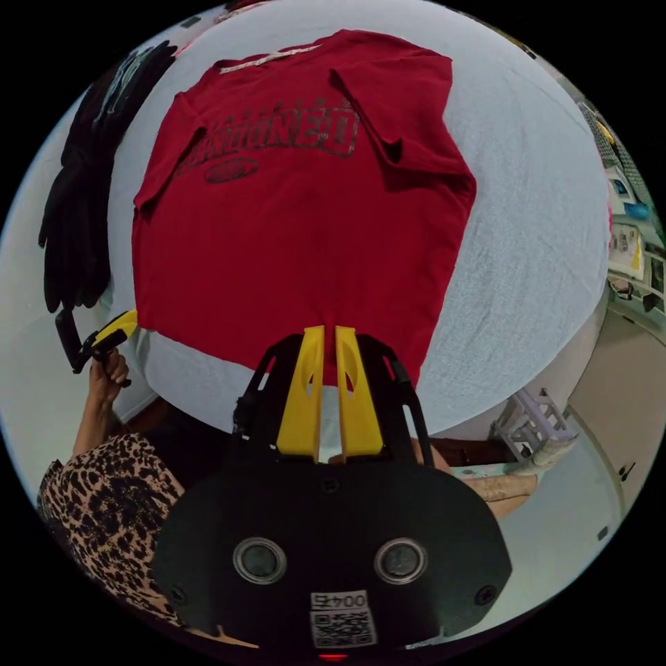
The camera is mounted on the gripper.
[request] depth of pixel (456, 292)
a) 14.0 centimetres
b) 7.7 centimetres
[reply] a
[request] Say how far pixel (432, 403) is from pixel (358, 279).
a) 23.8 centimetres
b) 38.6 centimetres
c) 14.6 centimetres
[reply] c
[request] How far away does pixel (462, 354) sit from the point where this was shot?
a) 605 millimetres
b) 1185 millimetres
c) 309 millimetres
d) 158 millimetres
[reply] d
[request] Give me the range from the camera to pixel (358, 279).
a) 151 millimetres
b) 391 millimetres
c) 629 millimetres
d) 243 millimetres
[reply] a
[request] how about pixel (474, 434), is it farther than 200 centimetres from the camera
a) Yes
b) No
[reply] b
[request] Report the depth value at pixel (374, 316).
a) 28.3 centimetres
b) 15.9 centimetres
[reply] b
